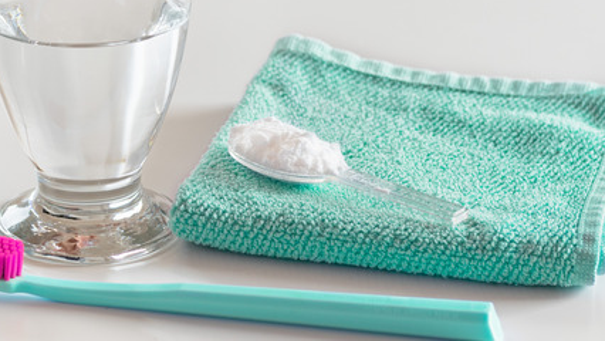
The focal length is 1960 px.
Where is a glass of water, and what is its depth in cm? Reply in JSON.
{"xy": [84, 58], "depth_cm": 61.5}
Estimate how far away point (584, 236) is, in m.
0.608
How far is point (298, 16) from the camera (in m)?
0.850
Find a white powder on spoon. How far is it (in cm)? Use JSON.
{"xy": [286, 148], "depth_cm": 64.9}
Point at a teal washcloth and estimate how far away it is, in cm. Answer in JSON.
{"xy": [436, 151], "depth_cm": 68.0}
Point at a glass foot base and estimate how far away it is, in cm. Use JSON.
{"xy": [88, 229], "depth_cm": 63.6}
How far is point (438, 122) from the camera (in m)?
0.705
